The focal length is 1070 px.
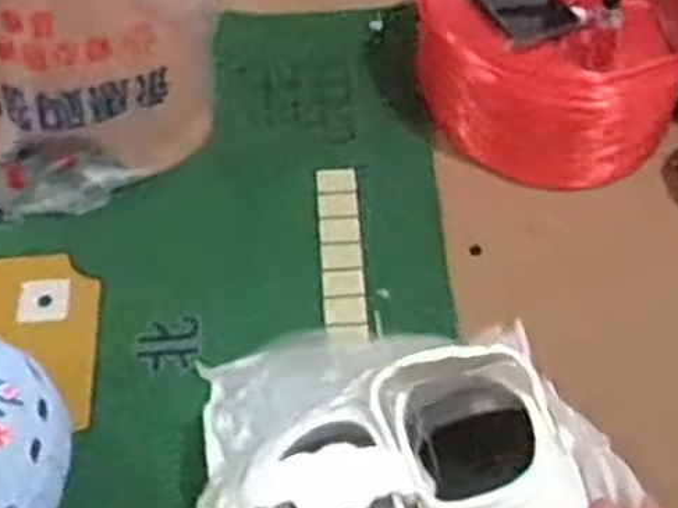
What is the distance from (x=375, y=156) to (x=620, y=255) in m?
0.253

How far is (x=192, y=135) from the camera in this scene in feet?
3.447

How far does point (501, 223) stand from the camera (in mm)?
1009

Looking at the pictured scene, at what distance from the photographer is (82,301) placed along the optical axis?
3.137 feet

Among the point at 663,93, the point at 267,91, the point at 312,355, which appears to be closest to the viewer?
the point at 312,355

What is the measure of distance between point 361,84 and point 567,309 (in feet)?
1.040

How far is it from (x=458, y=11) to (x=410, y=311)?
0.921 ft

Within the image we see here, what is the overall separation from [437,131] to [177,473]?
0.416m

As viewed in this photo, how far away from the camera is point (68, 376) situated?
3.016 ft

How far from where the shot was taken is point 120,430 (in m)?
0.893

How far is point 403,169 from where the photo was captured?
1.025 m

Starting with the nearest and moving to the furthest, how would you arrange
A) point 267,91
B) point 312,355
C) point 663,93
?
point 312,355 < point 663,93 < point 267,91

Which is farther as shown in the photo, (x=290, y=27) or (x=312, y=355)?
(x=290, y=27)

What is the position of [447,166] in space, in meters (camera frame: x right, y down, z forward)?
(0.107, -0.086, 1.047)

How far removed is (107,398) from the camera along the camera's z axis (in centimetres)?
90.7

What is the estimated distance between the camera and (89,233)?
1.003 metres

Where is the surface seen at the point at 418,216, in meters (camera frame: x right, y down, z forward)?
(0.075, -0.035, 0.998)

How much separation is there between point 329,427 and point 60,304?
0.402 metres

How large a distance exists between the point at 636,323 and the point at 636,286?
3.6 centimetres

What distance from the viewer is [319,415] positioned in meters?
0.648

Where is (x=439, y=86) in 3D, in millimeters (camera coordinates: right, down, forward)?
(96, -159, 1016)
